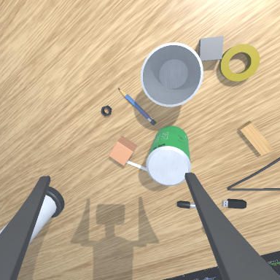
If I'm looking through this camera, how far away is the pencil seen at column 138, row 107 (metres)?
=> 0.392 m.
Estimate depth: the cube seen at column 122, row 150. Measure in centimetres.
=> 39.5 cm.
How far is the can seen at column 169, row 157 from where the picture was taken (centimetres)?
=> 29.2 cm.
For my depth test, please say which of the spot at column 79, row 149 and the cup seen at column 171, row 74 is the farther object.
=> The spot at column 79, row 149.
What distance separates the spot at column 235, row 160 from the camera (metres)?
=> 0.401 m.
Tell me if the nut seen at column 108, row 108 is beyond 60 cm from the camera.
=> No.
